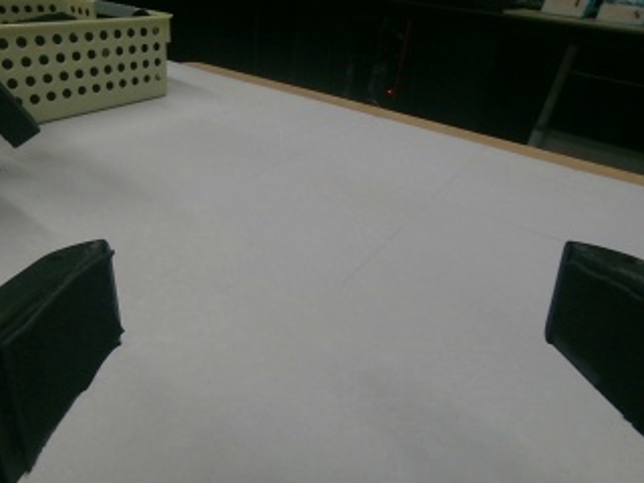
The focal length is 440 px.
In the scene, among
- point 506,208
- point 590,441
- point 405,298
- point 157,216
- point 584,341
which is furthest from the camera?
point 506,208

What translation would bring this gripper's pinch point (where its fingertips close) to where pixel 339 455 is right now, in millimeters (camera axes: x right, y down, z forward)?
(4, 68, 39)

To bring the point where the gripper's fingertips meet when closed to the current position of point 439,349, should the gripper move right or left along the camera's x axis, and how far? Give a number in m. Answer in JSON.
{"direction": "right", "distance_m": 0.051}

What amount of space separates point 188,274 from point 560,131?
1.656 meters

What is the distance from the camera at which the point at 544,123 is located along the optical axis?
1546mm

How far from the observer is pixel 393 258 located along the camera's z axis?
258 millimetres

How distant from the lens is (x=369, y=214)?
0.985 feet

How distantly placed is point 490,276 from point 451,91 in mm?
1651

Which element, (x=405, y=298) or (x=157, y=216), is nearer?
(x=405, y=298)

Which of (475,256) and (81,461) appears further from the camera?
(475,256)

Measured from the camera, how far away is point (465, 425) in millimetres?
168

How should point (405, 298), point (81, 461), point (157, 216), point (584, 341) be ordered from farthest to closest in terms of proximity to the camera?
point (157, 216)
point (405, 298)
point (81, 461)
point (584, 341)

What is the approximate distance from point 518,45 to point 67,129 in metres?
1.498

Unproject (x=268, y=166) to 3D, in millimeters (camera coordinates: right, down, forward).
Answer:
(-43, -61, 350)

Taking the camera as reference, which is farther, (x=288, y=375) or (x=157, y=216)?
(x=157, y=216)

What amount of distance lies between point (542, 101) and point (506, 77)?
5.87 inches

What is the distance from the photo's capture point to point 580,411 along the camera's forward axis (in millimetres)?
181

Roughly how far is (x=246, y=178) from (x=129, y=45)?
0.219 metres

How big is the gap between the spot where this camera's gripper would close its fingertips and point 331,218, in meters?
0.178

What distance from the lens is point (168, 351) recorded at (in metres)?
0.180

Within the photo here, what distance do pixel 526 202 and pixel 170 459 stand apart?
12.00 inches

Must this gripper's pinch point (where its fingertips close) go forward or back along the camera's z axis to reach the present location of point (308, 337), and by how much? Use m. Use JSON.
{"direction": "forward", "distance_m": 0.085}

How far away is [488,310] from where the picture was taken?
22.8cm

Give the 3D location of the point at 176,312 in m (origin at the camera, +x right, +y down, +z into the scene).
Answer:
(-0.068, 0.033, 0.200)

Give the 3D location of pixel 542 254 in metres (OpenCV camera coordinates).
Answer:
(0.137, 0.008, 0.281)

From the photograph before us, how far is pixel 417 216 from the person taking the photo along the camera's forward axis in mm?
305

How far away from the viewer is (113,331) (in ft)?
0.253
